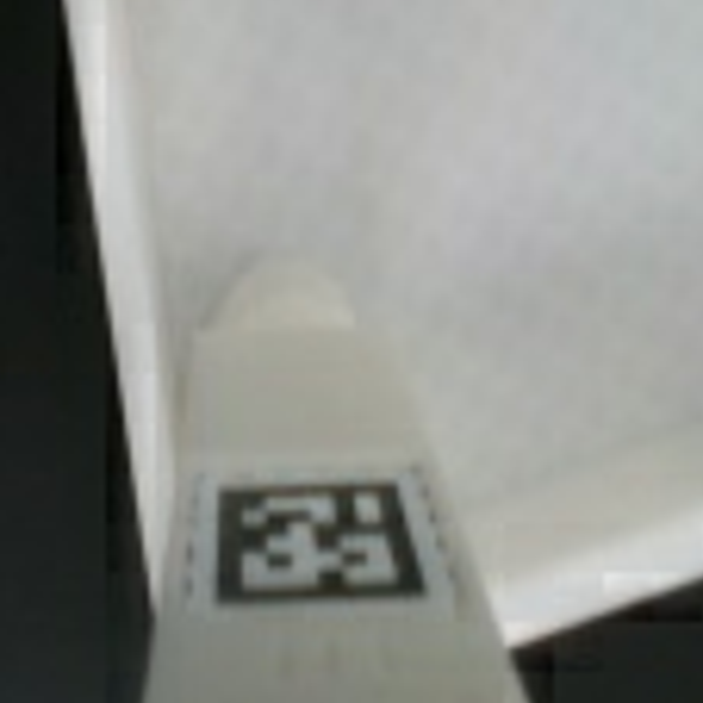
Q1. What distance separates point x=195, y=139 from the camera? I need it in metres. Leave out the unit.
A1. 0.18

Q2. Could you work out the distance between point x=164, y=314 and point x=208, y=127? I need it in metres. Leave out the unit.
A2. 0.02

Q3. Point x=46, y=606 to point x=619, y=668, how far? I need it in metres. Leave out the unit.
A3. 0.12

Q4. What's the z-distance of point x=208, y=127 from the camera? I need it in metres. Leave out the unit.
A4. 0.18

